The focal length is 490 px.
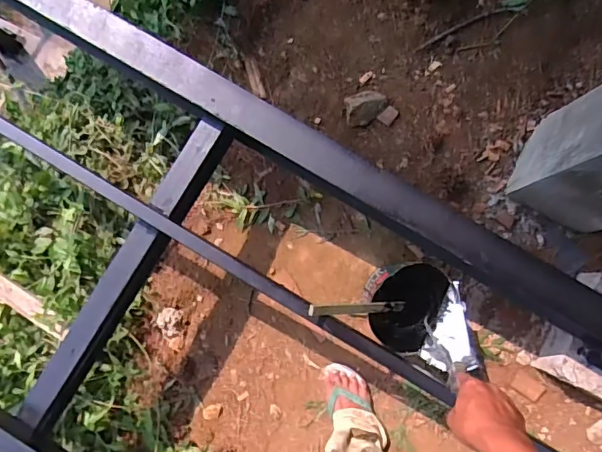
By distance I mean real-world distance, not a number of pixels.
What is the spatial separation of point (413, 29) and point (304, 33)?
305 mm

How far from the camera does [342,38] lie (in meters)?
1.331

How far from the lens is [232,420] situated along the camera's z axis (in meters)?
1.283

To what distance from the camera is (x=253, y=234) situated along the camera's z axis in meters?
1.340

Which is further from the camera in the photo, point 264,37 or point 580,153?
point 264,37

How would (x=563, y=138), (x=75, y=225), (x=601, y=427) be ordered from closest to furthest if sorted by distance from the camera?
(x=563, y=138) < (x=601, y=427) < (x=75, y=225)

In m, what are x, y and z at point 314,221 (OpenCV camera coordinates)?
(0.036, -0.012, 1.282)

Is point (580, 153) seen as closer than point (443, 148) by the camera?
Yes

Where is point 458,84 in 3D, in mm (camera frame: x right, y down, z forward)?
(401, -360, 1238)

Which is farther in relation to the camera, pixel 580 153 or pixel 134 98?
pixel 134 98

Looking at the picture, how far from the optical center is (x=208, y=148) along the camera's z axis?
1.059 m

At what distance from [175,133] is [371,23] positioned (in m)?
0.608

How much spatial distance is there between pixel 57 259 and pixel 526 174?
119.2cm

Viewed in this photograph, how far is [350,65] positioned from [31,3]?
753 millimetres

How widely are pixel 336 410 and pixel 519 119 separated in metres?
0.853

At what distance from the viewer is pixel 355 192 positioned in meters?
0.983

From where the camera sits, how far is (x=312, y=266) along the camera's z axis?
126.4 cm

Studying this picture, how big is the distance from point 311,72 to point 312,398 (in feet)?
2.817

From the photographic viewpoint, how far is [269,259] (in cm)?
130.9

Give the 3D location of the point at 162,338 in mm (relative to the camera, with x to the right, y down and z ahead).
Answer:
(-374, 306, 1351)

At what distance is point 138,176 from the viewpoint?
4.610ft

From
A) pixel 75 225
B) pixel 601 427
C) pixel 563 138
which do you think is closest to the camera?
pixel 563 138

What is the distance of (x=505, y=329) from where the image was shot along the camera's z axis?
1182 mm
